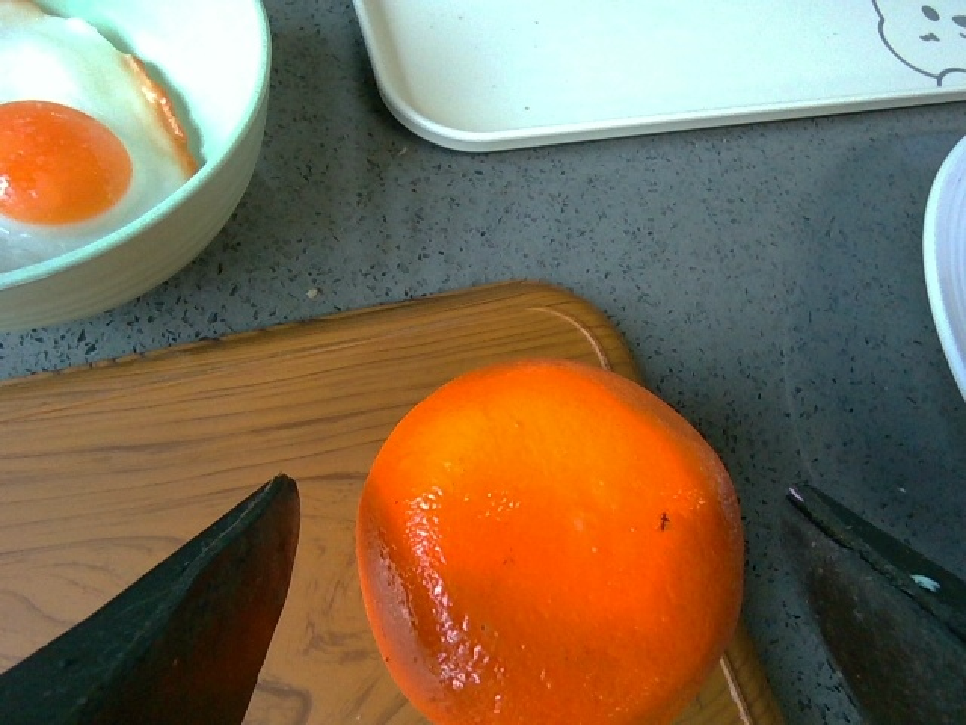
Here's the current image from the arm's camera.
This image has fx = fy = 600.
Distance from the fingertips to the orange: 0.01m.
